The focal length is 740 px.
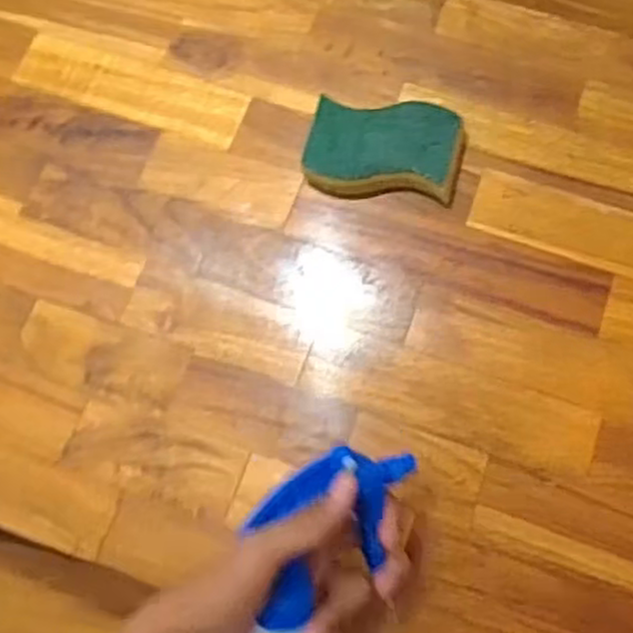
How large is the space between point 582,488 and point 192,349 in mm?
286

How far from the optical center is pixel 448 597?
48.9cm

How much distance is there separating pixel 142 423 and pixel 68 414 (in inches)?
2.06

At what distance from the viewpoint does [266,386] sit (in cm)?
53.7

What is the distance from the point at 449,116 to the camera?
0.53 metres

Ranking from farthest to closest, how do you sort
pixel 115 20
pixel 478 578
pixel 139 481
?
pixel 115 20 → pixel 139 481 → pixel 478 578

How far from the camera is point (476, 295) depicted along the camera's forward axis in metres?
0.53

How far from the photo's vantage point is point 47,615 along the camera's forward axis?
0.83m

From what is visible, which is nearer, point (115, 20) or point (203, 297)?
point (203, 297)

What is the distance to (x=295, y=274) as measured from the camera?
1.827ft

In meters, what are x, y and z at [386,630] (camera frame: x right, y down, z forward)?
(0.047, 0.194, 0.487)

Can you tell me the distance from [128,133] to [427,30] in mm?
253

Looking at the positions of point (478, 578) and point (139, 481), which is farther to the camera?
point (139, 481)

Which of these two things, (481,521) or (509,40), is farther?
(509,40)

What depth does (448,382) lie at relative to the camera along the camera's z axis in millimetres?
516

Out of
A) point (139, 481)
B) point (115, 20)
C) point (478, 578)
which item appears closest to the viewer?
point (478, 578)

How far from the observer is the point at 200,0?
2.049ft

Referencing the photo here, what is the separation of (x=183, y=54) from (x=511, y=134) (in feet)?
0.91

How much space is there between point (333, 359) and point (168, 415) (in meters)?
0.12

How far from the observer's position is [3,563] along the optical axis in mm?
835

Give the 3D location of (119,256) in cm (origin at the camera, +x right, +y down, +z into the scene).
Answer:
(-14.4, -4.7, 58.1)

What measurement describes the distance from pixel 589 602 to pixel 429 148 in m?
0.32

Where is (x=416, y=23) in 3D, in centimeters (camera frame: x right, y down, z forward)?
(8.2, -24.1, 58.4)
